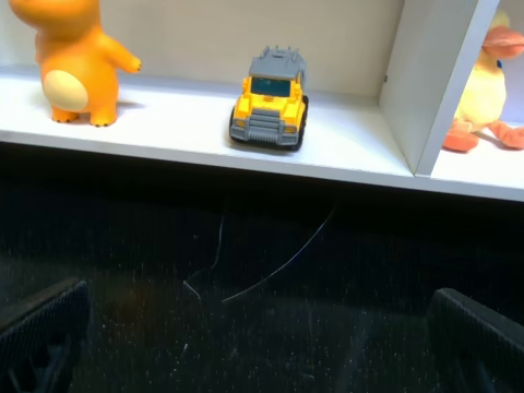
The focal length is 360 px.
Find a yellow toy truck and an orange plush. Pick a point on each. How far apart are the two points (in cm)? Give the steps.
Yellow toy truck: at (271, 109), depth ≈ 27.9 cm
Orange plush: at (81, 56), depth ≈ 29.9 cm
Offset in the image plane ≈ 16.8 cm
Depth offset = 29.9 − 27.9 = 2.0 cm
Straight-line distance = √(offset in the image plane² + depth offset²) = √(16.8² + 2.0²) = 16.9 cm
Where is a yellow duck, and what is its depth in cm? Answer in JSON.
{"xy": [479, 110], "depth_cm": 32.6}
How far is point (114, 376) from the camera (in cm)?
23.1
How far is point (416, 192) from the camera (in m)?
0.43
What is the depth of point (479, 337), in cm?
7.6
